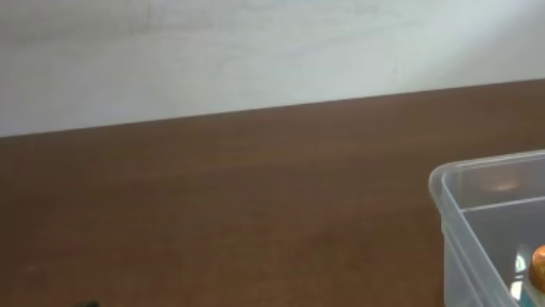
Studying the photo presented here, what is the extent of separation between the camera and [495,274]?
18.9cm

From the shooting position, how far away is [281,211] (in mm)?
427

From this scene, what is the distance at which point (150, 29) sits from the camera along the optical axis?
588mm

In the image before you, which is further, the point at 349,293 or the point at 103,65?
the point at 103,65

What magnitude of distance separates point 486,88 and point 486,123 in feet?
0.362

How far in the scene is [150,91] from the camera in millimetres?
624

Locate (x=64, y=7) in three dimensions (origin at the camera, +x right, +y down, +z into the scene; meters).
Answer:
(-0.238, -0.169, 0.580)

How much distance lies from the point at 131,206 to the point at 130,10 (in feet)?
0.812

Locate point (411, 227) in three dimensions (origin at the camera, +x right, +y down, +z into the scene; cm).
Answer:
(11.6, 6.1, 37.8)

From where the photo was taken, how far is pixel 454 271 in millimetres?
246

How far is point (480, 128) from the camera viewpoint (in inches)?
20.00

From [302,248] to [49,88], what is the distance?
1.372 ft

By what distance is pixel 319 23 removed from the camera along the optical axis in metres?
0.579

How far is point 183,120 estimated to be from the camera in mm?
633

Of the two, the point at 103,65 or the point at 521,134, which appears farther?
the point at 103,65

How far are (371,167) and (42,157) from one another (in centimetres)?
38.4

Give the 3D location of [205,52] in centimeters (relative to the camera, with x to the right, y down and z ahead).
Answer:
(-8.1, -12.5, 59.9)

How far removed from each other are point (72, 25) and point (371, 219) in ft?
1.399

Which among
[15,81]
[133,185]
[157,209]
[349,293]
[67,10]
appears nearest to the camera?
[349,293]

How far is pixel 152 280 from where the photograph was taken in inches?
14.67

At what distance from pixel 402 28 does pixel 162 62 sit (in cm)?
30.5

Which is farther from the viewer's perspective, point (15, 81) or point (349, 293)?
point (15, 81)

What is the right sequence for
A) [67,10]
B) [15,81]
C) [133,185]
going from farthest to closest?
[15,81] > [67,10] > [133,185]
